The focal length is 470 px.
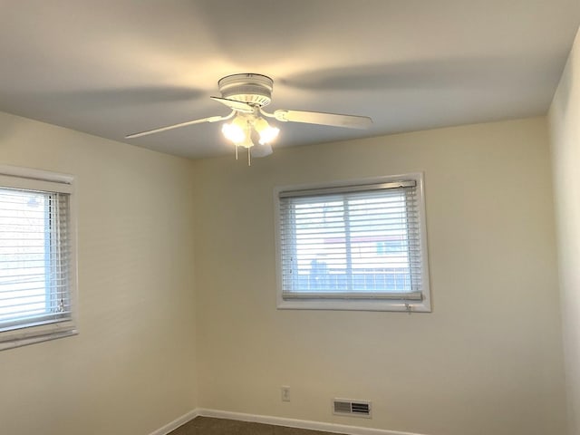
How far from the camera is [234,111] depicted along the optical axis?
237cm

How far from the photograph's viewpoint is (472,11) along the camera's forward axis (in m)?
1.68

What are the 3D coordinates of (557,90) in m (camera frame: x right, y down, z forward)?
(1.45, -0.69, 2.55)

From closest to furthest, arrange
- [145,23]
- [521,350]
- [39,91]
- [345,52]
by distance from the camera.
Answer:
1. [145,23]
2. [345,52]
3. [39,91]
4. [521,350]

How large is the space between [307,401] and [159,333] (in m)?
1.30

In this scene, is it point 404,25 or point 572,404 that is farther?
point 572,404

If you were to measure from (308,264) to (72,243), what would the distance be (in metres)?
1.76

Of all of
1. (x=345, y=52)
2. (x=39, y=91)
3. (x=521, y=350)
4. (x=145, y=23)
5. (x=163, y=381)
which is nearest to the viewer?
(x=145, y=23)

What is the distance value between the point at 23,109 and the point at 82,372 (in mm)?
1667

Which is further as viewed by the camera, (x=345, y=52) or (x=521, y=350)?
(x=521, y=350)

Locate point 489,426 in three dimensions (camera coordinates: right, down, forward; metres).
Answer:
(1.37, 1.43, 3.22)

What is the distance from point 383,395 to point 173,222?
2193 mm

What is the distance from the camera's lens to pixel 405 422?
3.45m

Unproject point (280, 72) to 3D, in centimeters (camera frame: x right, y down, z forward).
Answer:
(-5, -68, 222)

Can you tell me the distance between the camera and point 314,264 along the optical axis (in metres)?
3.81

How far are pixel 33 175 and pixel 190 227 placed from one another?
1.59 metres

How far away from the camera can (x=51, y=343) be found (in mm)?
2867

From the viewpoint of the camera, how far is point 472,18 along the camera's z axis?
1732mm

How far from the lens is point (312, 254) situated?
3.82 metres

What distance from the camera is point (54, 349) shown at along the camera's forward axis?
2887 millimetres

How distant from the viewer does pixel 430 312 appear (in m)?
3.40

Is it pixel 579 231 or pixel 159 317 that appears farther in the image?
pixel 159 317

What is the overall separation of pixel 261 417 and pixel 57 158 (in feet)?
8.34
